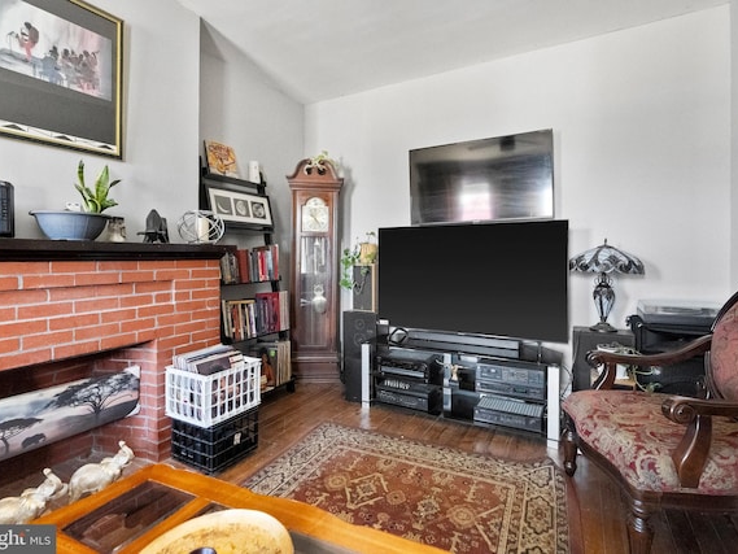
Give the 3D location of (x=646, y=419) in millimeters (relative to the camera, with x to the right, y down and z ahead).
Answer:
(997, 512, 1308)

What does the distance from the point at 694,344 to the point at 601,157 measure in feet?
4.58

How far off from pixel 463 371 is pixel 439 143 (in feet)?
5.89

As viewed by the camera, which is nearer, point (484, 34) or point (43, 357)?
point (43, 357)

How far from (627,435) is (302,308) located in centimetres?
245

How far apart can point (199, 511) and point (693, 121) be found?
3.12 metres

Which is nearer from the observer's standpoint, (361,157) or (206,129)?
(206,129)

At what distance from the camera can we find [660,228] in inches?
90.0

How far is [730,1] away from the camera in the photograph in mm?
2091

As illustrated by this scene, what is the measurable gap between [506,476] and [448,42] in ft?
8.91

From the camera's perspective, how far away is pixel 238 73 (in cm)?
301

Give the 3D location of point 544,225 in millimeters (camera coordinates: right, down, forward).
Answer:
(1095, -323, 2296)

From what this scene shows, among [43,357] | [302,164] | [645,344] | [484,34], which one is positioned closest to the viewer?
[43,357]

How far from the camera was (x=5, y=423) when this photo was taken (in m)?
1.58

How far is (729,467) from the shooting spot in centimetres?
107

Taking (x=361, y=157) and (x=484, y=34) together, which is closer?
(x=484, y=34)

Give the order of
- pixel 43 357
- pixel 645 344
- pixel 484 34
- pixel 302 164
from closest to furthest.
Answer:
pixel 43 357 < pixel 645 344 < pixel 484 34 < pixel 302 164

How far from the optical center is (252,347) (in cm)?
294

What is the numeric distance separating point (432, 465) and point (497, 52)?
109 inches

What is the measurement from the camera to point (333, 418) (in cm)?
252

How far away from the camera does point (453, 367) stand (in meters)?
2.53

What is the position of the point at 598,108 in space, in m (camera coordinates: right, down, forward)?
(1.54, -1.13, 2.45)

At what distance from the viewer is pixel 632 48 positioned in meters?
2.36
